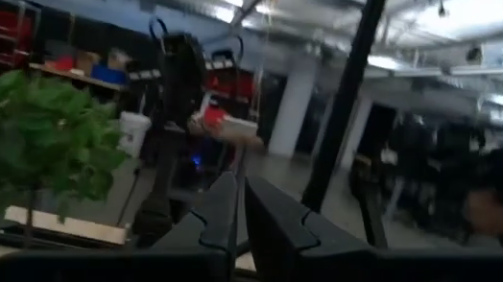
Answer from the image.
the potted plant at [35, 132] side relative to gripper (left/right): Left.
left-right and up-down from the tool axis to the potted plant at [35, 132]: Left: 8 inches, then down: 2 inches.
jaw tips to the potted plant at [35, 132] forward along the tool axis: 8 inches.
